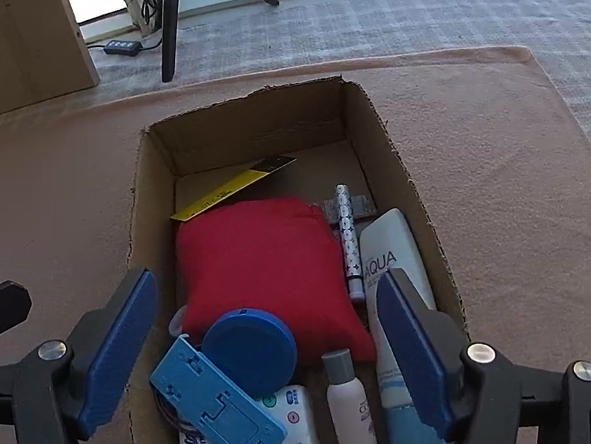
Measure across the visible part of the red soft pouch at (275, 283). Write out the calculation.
True size ≈ 9.2 cm
Edges: (187, 291), (344, 278)
Apparent size = √((344 − 187)² + (291 − 278)²) = 158 px
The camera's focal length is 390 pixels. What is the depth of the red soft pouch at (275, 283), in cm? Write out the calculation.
Depth = focal length × true size / apparent size = 390 × 9.2 / 158 = 22.7 cm
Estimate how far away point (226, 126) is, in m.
0.30
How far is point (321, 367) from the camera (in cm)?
20.0
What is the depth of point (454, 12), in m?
0.43
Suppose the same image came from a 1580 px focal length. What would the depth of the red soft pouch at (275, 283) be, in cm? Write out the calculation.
Depth = focal length × true size / apparent size = 1580 × 9.2 / 158 = 92.0 cm
